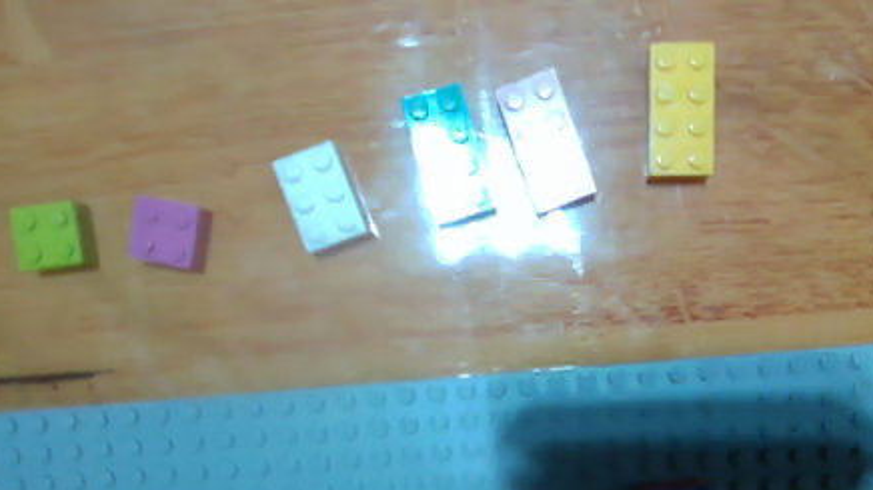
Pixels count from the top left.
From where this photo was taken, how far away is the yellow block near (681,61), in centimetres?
22.7 centimetres.
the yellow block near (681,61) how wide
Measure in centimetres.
1.6 centimetres.
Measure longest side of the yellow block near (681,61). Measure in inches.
1.3 inches.
